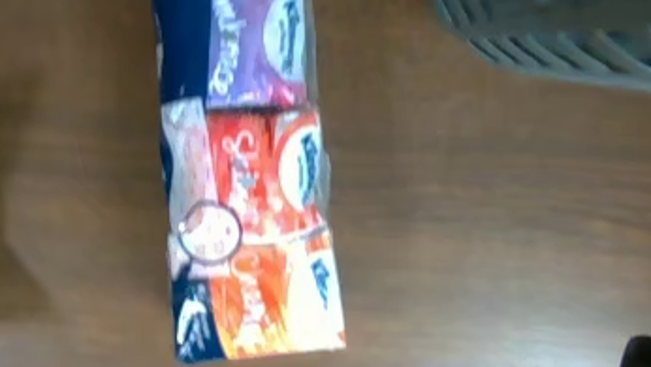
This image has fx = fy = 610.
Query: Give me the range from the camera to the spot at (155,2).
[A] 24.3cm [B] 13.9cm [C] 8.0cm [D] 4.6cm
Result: A
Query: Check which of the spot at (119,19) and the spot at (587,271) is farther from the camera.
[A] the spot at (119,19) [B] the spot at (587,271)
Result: B
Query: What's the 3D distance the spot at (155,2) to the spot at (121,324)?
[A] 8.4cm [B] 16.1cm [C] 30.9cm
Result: B
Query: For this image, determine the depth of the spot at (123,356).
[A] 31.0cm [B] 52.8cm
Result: A
